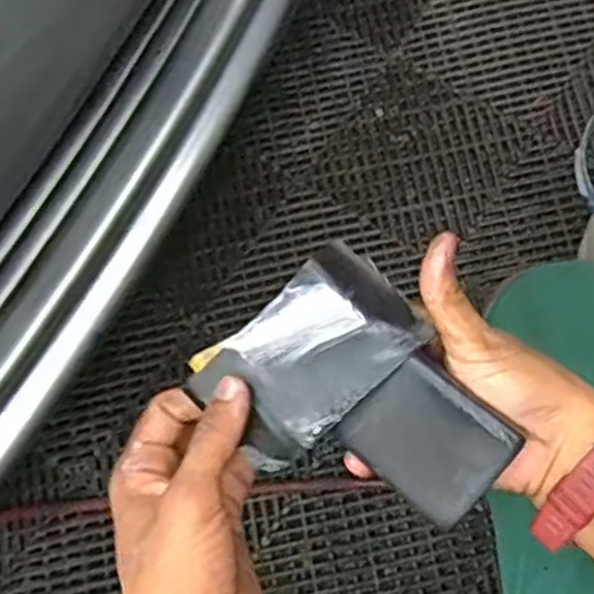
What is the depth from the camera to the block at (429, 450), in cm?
41.8
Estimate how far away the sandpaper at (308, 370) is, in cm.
41.7
